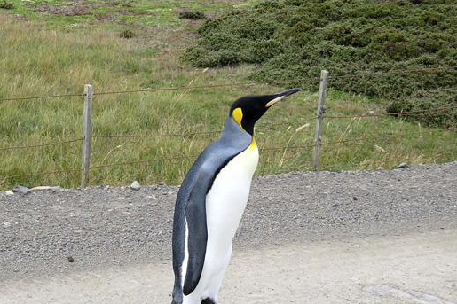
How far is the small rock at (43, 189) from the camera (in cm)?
718.4
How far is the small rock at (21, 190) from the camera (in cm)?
704.3
